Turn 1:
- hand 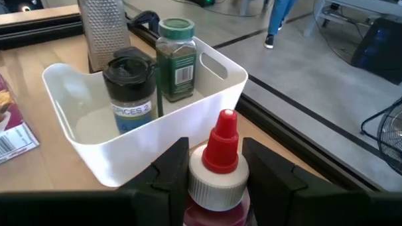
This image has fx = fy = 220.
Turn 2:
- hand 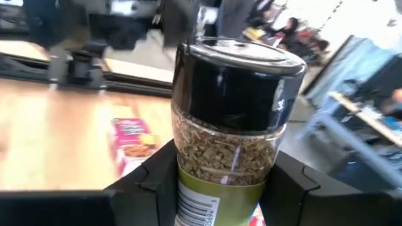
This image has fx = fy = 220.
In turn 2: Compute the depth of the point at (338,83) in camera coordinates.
approx. 132.3 inches
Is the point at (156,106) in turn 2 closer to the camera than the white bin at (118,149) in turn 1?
no
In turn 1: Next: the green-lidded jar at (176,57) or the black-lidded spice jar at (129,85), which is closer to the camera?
the black-lidded spice jar
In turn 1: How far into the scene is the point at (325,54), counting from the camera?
approx. 95.3 inches
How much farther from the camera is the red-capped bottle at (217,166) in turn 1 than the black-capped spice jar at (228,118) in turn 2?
0.9 inches
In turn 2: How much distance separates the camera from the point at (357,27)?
approx. 127.9 inches
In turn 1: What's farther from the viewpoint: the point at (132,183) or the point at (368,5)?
the point at (368,5)
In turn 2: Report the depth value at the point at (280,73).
approx. 2.4 inches
